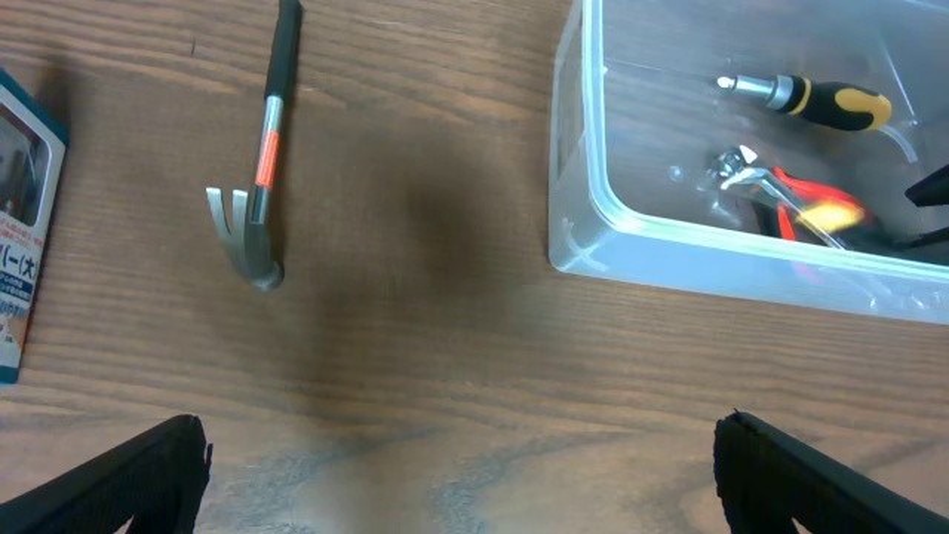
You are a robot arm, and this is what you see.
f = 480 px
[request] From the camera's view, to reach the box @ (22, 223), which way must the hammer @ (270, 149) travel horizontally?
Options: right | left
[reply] left
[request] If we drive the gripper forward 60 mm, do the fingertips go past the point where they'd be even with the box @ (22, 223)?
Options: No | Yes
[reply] No
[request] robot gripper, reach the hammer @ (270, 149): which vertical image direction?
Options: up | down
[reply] up
